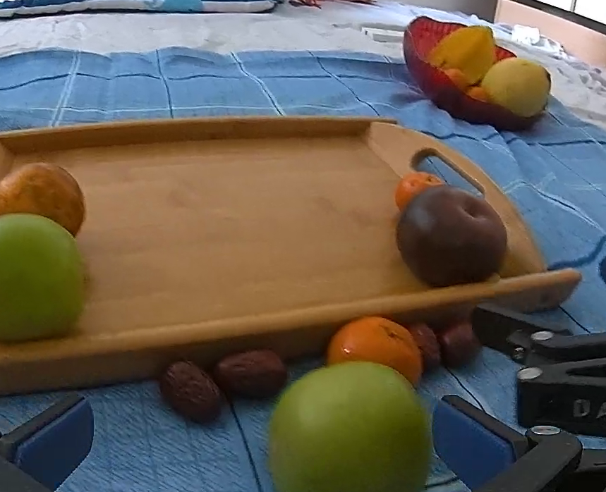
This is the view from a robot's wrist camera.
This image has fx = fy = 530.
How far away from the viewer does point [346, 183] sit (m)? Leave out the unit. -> 0.388
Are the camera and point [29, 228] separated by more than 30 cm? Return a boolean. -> false
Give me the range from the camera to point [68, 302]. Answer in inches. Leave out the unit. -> 7.8
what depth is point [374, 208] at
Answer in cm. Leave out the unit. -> 35.9
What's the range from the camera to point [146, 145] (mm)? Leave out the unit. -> 399
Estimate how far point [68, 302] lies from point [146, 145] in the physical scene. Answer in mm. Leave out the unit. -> 227
